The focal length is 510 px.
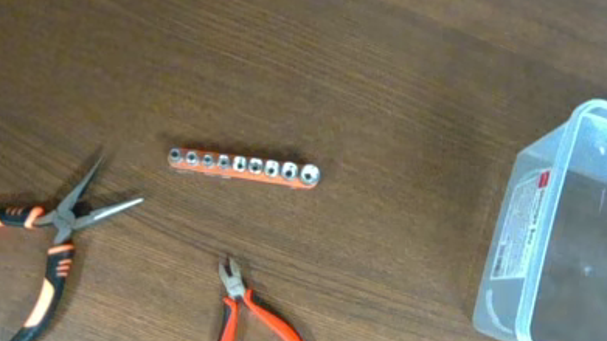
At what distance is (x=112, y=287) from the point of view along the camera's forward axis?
38.4cm

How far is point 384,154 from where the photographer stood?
433 millimetres

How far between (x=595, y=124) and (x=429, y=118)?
0.417 feet

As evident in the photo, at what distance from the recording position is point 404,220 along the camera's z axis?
421 mm

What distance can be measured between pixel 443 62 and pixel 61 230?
350mm

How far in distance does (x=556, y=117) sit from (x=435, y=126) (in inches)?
4.51

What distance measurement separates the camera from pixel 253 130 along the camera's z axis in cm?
42.5

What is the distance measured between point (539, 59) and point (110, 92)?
1.253ft

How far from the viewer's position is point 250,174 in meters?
0.407

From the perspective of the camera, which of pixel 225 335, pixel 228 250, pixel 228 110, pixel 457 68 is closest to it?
pixel 225 335

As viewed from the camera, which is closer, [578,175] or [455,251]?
[455,251]

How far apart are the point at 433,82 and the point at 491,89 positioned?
0.053 meters

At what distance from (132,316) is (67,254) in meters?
0.068

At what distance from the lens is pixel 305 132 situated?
430mm

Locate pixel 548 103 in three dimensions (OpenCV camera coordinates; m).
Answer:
(0.222, -0.061, 0.461)

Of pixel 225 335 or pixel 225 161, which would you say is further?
pixel 225 161

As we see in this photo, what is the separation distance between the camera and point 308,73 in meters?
0.443

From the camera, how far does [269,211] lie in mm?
411

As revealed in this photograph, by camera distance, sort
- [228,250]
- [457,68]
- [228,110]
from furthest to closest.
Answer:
[457,68] > [228,110] > [228,250]

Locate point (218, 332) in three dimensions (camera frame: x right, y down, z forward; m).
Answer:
(-0.066, 0.126, 0.385)

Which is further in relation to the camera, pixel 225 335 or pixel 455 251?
pixel 455 251

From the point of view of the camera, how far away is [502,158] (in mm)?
444

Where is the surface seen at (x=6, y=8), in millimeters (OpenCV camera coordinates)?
(-251, -137, 428)
